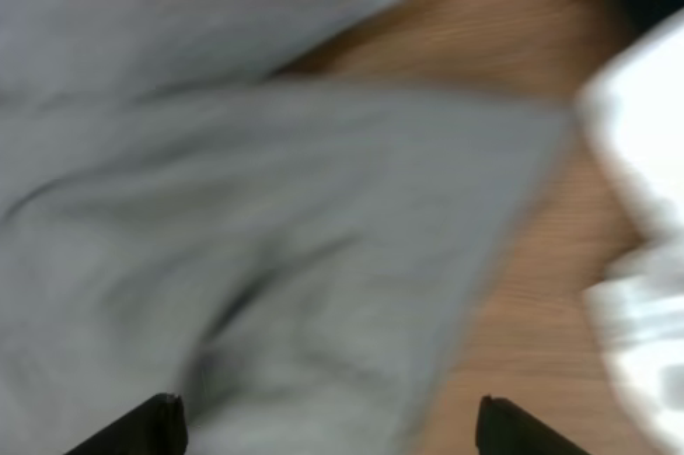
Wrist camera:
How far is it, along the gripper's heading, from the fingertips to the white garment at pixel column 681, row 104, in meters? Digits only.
0.068
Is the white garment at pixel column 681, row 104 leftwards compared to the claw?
No.
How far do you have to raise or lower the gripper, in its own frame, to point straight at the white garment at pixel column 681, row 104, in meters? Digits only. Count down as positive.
-0.055
